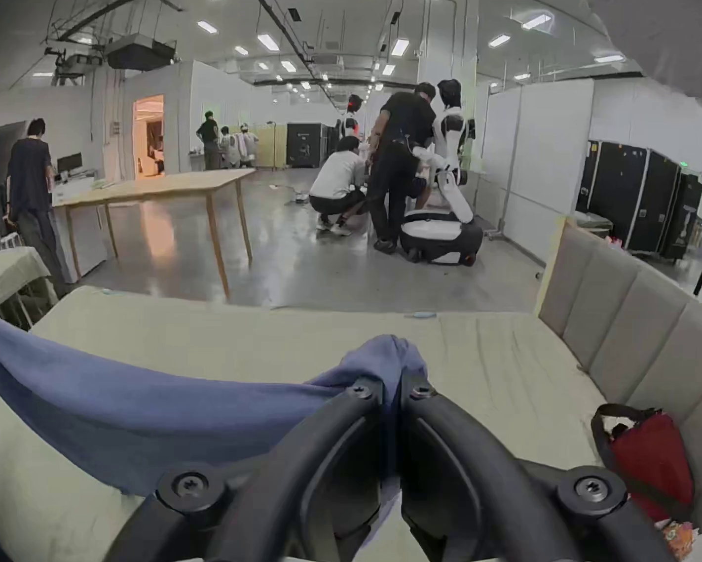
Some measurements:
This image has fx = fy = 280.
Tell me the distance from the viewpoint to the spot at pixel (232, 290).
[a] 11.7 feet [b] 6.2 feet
b
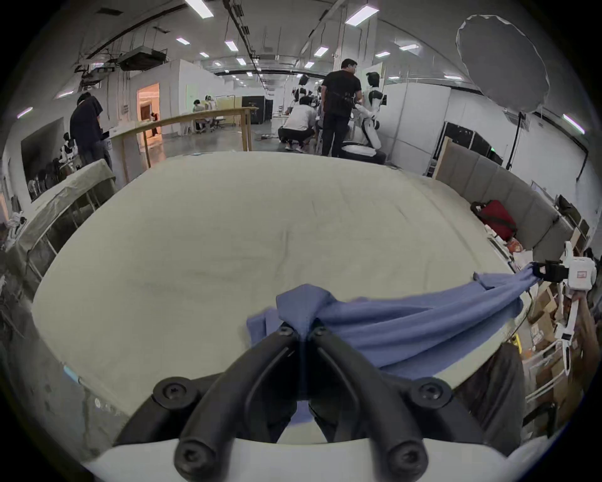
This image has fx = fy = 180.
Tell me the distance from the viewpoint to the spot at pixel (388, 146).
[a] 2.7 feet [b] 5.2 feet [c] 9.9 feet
c
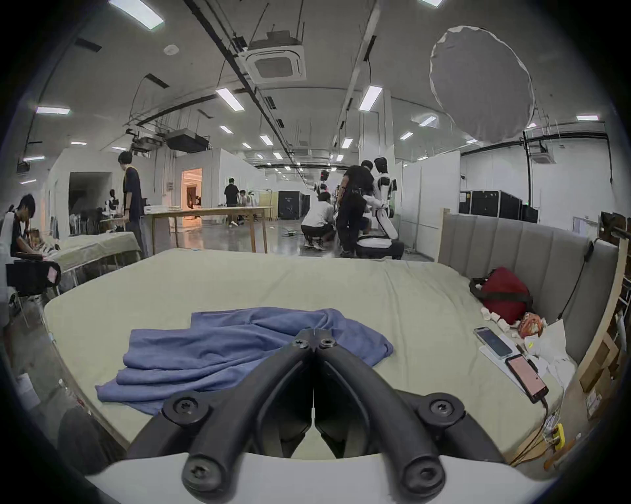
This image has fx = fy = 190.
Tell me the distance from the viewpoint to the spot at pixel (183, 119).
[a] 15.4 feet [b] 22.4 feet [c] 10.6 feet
a
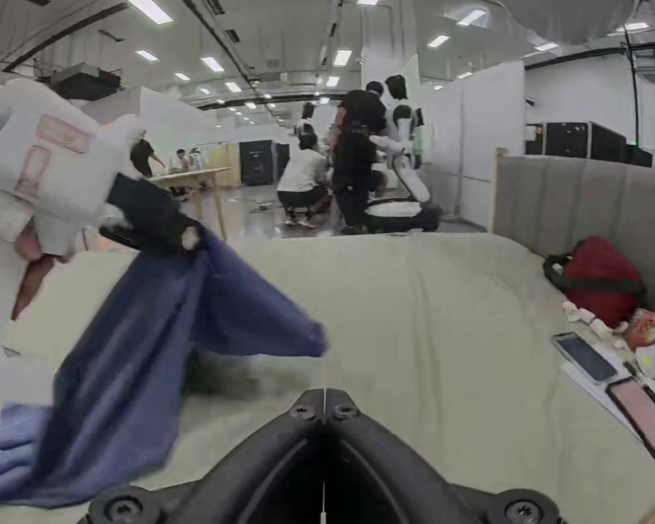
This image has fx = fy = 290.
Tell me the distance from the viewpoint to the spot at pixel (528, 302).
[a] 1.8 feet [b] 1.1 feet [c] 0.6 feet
a
